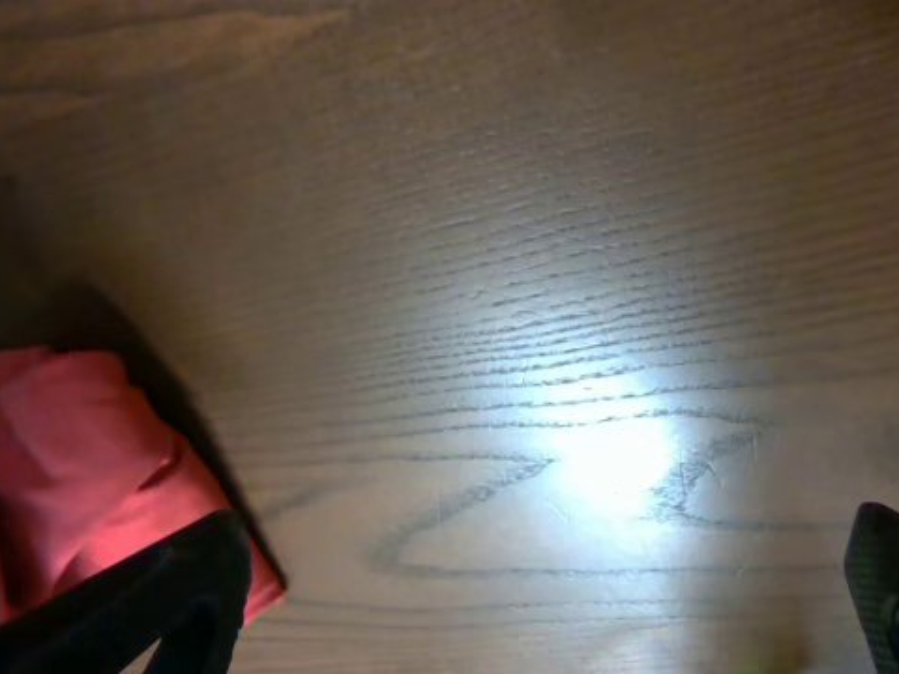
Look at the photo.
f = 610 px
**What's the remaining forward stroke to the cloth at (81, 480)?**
about 0.128 meters

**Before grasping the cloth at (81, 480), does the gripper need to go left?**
yes

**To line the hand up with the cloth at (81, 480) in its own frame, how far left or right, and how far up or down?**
left: 0.192 meters; down: 0.087 meters

